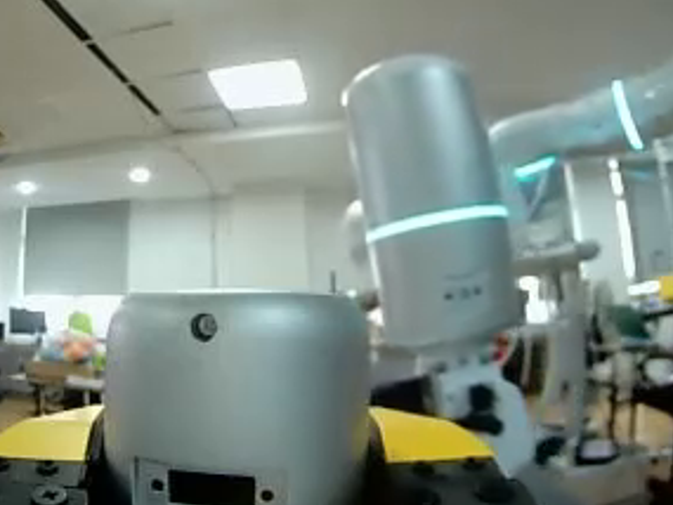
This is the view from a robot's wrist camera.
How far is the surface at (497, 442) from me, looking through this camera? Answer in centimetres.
28.9 centimetres
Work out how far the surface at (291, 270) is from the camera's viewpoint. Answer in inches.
207.9 inches
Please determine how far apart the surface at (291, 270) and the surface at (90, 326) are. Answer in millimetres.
3085 millimetres
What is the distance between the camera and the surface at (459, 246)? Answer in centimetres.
29.7 centimetres
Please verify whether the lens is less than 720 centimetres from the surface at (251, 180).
Yes
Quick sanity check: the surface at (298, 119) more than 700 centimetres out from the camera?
No
